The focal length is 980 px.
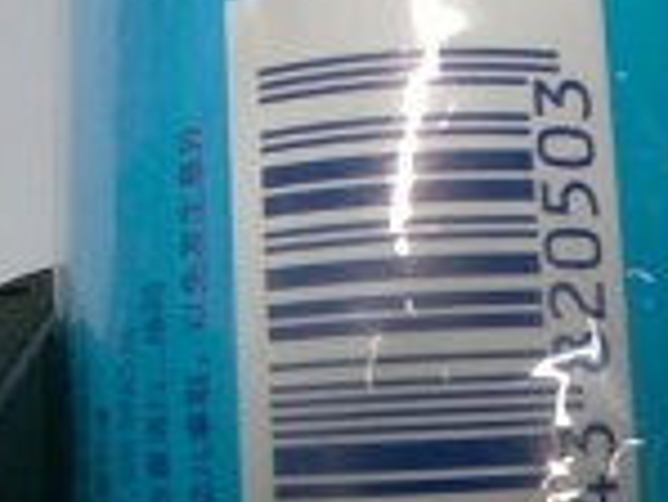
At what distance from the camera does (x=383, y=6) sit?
2.84 inches

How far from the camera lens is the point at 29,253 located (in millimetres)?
171

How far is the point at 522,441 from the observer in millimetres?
65

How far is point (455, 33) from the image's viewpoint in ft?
0.23

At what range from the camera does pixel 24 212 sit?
0.564 ft

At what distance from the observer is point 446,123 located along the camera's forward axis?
0.228 ft

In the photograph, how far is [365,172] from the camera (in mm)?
69

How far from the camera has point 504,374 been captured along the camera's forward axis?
2.59 inches

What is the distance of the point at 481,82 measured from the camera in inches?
2.77
